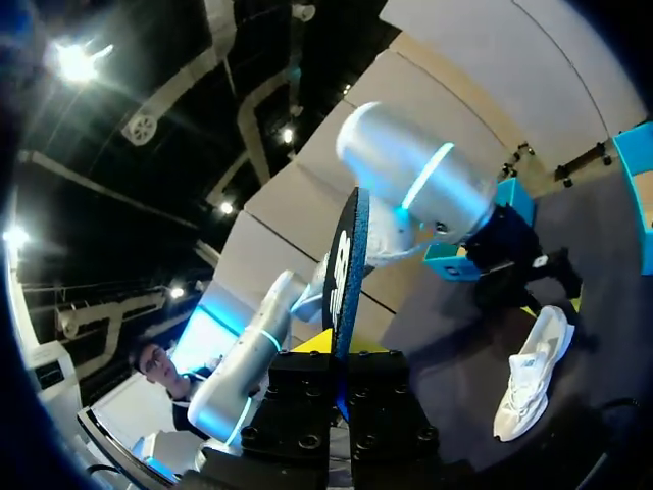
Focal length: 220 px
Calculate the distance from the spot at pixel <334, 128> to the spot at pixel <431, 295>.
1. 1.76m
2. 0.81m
1
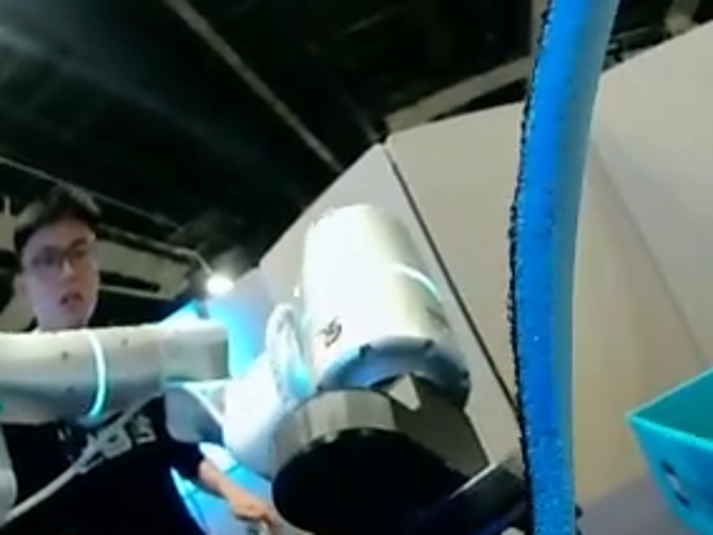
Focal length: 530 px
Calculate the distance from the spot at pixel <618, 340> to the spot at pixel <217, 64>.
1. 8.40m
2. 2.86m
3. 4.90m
3
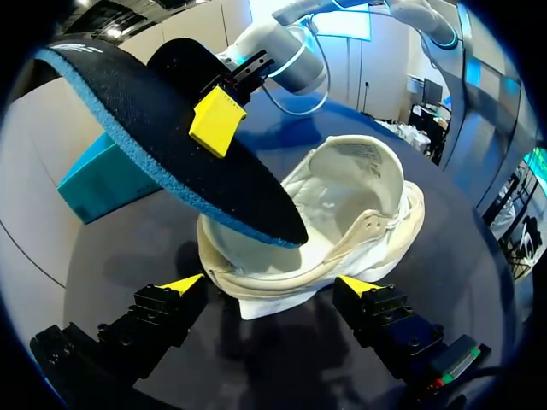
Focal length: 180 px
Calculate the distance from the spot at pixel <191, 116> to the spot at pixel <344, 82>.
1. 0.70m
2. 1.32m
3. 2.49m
3
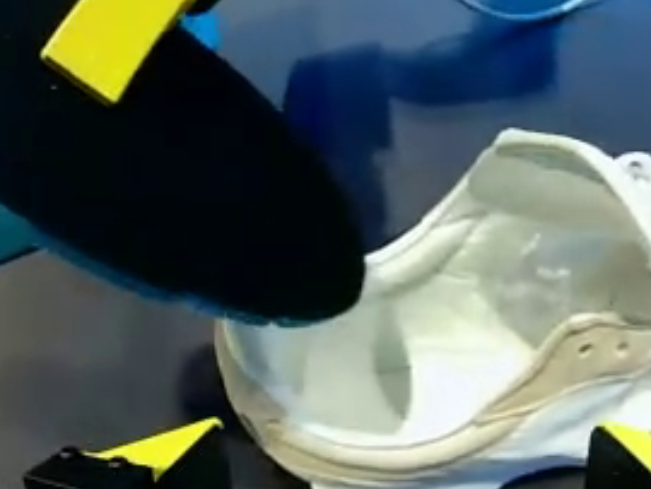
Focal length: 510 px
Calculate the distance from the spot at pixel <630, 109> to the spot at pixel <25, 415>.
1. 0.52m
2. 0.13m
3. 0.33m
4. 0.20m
1
